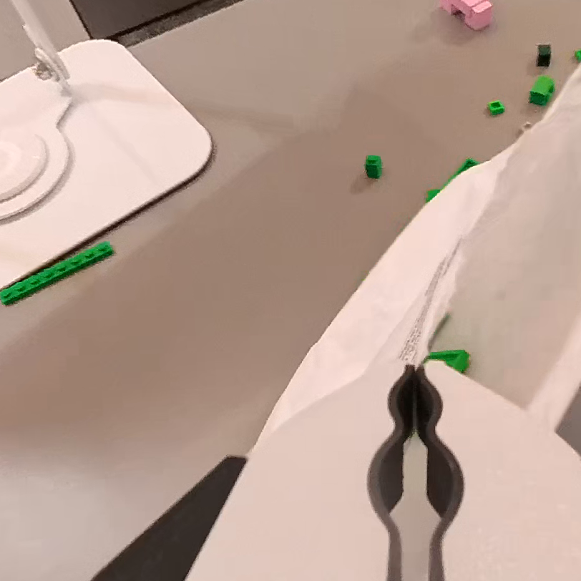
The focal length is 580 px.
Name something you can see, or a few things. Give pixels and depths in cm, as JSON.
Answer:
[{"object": "white paper bag", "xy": [542, 204], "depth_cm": 12.7}, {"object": "small green brick", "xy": [448, 357], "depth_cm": 12.3}, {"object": "long green plate", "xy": [56, 272], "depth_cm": 36.3}, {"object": "grey table", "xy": [21, 465], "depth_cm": 29.8}]

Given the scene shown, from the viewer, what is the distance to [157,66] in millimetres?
464

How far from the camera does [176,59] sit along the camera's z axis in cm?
46.4

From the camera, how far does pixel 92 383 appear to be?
317 mm

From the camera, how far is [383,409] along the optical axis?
0.343ft

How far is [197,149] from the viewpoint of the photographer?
0.40m

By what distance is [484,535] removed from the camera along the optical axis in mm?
72

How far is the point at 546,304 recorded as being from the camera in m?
0.12
